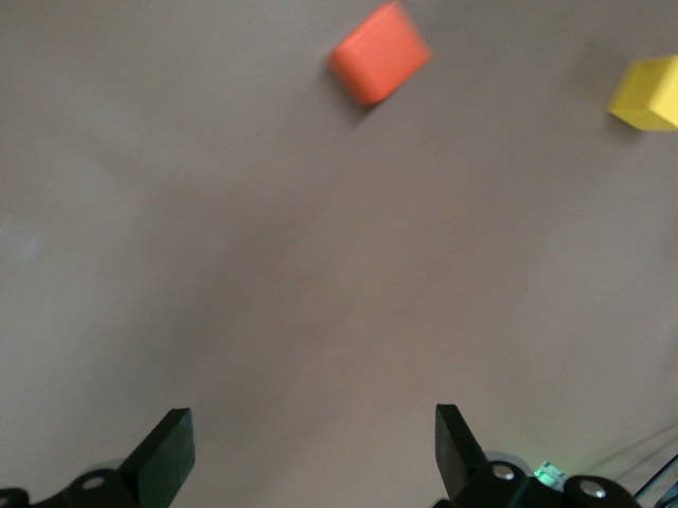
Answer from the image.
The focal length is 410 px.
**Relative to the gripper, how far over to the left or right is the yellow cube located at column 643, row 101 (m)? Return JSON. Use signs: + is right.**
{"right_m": 0.285}

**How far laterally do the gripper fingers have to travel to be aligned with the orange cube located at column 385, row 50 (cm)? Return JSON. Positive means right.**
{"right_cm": 4.2}

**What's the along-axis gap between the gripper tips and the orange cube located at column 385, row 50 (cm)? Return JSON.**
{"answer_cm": 15.6}

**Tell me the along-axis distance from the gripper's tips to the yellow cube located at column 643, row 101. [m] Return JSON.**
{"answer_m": 0.225}

